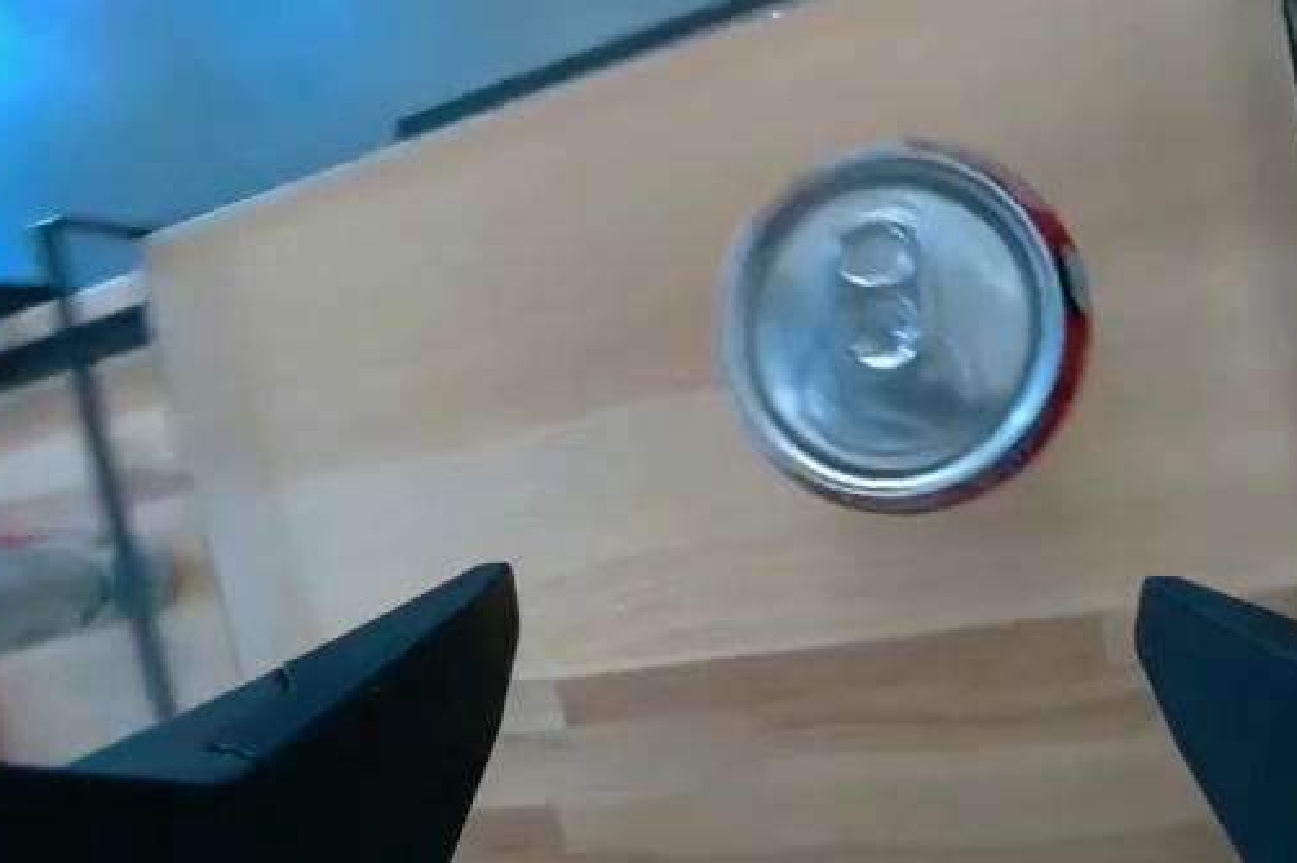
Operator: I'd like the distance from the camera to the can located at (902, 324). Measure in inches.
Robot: Its depth is about 5.1 in.
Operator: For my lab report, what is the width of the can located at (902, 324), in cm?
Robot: Approximately 6.0 cm.
